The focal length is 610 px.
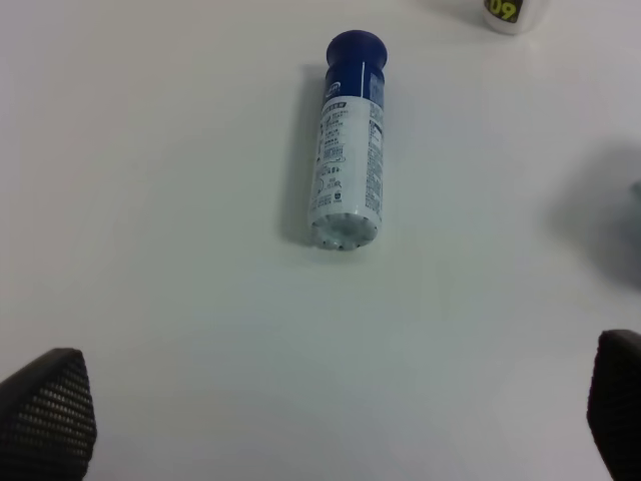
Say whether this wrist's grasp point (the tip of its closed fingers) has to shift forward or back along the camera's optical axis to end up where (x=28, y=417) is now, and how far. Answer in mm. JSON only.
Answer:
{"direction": "back", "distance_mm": 23}

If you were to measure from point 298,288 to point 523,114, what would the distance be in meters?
0.235

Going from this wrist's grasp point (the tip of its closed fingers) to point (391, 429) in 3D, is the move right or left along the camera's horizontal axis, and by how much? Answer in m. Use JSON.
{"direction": "right", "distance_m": 0.036}

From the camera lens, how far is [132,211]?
443 millimetres

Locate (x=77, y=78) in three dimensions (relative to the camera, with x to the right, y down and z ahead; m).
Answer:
(-0.203, -0.135, 0.509)

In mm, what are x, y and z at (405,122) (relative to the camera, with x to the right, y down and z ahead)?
(65, -95, 488)

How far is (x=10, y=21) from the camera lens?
545 mm

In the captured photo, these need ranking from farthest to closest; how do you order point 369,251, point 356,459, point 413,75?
point 413,75, point 369,251, point 356,459

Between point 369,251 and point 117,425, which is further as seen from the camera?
point 369,251

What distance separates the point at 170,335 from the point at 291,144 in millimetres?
174

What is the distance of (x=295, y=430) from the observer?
14.31 inches

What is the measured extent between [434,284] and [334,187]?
0.310ft

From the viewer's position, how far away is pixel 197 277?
41.6 cm

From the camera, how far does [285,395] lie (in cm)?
37.4

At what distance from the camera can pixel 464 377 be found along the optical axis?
381 mm

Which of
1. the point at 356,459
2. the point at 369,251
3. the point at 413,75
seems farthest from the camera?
the point at 413,75

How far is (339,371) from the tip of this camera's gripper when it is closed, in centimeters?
26.8

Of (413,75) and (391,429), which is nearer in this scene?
(391,429)

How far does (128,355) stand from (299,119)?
8.77 inches

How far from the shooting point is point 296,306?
1.329 feet

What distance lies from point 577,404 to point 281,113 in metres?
0.300

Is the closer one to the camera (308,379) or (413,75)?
(308,379)

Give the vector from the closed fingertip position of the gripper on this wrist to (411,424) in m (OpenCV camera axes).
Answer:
(0.048, 0.081, 0.246)

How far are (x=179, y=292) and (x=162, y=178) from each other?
0.318 feet

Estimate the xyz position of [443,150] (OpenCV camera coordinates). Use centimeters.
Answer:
(9.2, -7.0, 47.3)

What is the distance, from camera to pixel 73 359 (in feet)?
0.372

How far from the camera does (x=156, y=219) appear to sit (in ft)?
1.441
